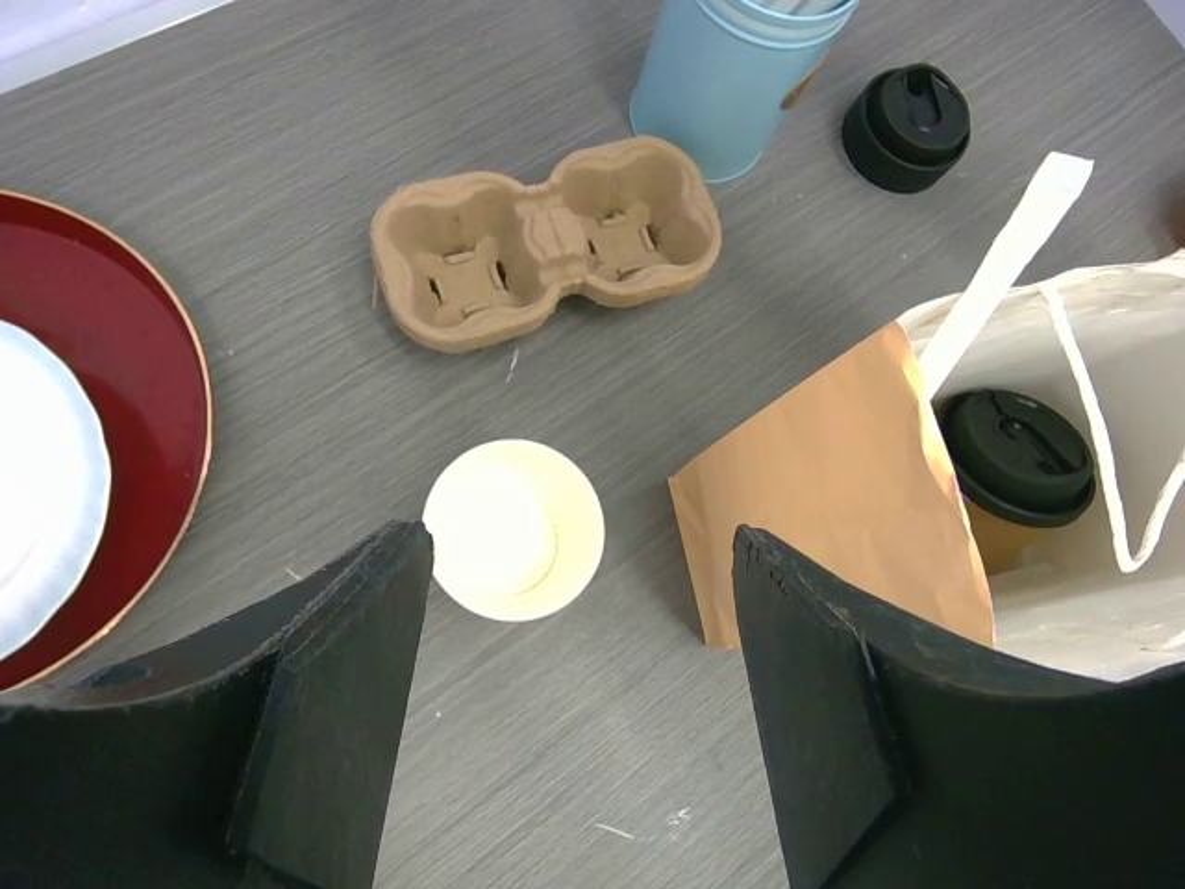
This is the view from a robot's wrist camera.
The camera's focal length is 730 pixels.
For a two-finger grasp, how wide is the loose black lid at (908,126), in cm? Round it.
It measures about 9 cm.
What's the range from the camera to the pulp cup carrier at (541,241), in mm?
Estimated at 441 mm.
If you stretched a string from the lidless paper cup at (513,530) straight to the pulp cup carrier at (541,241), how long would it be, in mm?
183 mm
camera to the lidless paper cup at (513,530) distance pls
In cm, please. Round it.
Somewhere near 37 cm.
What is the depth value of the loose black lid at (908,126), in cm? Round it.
The depth is 52 cm.
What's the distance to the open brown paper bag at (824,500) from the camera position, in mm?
281 mm or so.
